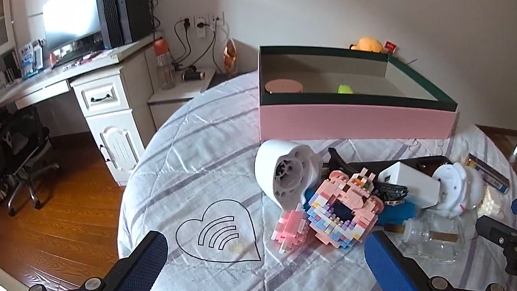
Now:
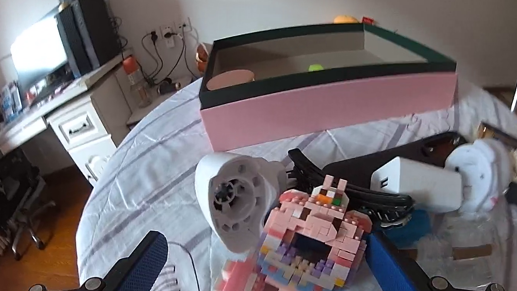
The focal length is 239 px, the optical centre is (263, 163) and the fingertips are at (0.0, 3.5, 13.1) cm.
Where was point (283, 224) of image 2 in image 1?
[331, 191]
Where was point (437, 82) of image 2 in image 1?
[440, 117]
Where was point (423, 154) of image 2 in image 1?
[417, 167]
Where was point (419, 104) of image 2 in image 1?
[422, 132]
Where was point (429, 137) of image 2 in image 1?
[424, 157]
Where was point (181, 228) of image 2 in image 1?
[238, 190]
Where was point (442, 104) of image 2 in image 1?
[440, 135]
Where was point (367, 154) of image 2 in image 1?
[377, 161]
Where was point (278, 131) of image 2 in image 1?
[314, 133]
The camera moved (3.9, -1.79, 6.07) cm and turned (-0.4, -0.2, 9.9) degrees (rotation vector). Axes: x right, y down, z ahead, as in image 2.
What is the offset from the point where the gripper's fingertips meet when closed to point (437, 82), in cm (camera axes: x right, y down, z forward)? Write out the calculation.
In image 1: (440, 117)
Lens distortion: too large to triangulate
Estimated depth ~ 19.5 cm
Right of the camera ~ 18.7 cm
Down from the camera ~ -8.8 cm
Offset = (right, down, depth) - fingertips = (18.7, -8.8, 19.5) - (0.0, 3.5, 13.1) = (18.7, -12.3, 6.4) cm
Between the fingers? no
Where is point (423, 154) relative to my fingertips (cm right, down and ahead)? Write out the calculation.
In image 1: (417, 167)
Lens distortion: too large to triangulate
Estimated depth ~ 15.6 cm
Right of the camera ~ 12.5 cm
Down from the camera ~ -0.8 cm
Offset = (right, down, depth) - fingertips = (12.5, -0.8, 15.6) - (0.0, 3.5, 13.1) = (12.5, -4.3, 2.5) cm
Between the fingers? no
